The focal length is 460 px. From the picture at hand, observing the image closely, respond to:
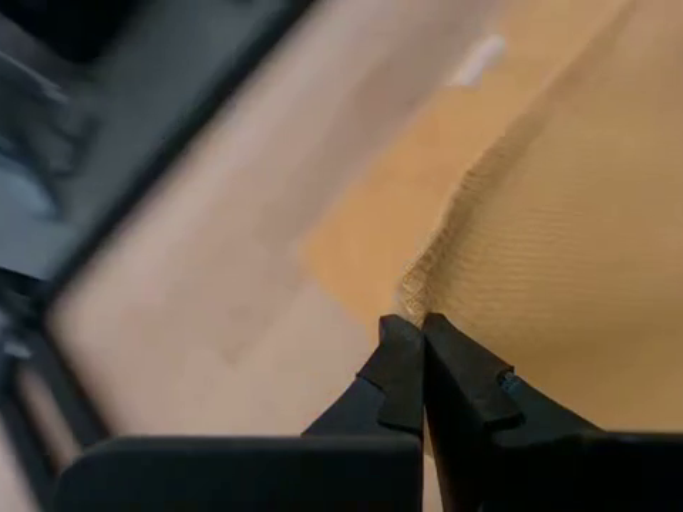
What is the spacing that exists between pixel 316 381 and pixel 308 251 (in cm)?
10.8

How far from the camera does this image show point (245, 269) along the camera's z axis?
16.00 inches

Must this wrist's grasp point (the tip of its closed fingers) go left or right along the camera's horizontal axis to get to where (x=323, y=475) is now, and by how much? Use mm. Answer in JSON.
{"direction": "left", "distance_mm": 19}

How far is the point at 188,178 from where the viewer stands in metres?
0.474

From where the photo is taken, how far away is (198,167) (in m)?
0.474

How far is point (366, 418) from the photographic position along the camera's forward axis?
0.060 meters

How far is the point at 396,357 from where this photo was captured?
3.12 inches

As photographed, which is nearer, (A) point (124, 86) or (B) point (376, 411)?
(B) point (376, 411)

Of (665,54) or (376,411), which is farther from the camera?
(665,54)

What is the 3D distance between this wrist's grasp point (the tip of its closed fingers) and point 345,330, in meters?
0.246

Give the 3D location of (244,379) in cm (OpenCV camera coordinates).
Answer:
(-7.7, 9.8, 37.0)

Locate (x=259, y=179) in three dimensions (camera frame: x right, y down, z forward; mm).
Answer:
(-75, -71, 436)

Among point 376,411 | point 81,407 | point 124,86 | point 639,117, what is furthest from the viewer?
point 124,86

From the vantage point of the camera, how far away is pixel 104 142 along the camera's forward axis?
6.611 ft

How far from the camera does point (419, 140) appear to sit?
1.258 ft

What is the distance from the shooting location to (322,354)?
351mm

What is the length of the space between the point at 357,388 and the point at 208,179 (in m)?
0.425

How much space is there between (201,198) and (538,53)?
32.8 cm

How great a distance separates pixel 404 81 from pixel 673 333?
28.9cm

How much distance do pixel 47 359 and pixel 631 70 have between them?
1.809 feet

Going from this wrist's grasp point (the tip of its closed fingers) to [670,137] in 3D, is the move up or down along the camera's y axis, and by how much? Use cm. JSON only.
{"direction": "up", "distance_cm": 9.9}

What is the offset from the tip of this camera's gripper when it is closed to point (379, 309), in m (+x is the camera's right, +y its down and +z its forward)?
(0.011, 0.020, 0.238)

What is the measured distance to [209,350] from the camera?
39.2 centimetres

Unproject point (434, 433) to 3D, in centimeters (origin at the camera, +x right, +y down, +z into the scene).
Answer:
(1.8, 3.3, 8.5)

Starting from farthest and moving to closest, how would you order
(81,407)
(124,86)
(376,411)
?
(124,86)
(81,407)
(376,411)

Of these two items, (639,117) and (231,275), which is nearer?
(639,117)
